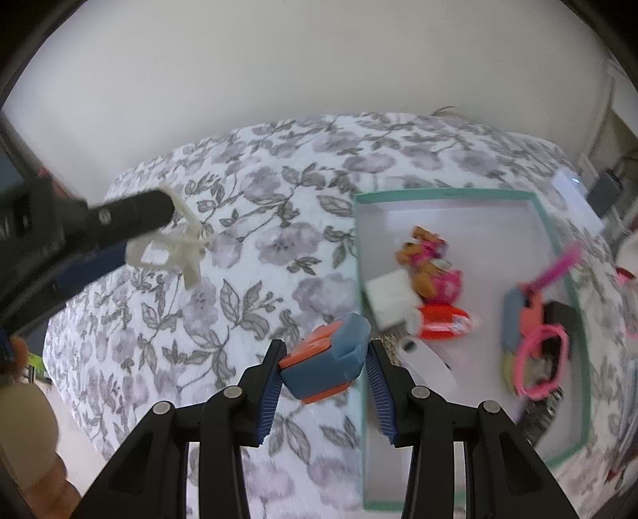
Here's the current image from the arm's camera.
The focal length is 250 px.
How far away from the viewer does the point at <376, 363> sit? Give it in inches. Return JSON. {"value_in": 4.0}
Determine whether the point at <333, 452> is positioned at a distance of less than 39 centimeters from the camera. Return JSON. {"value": true}
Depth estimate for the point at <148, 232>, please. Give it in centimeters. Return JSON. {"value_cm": 8.3}
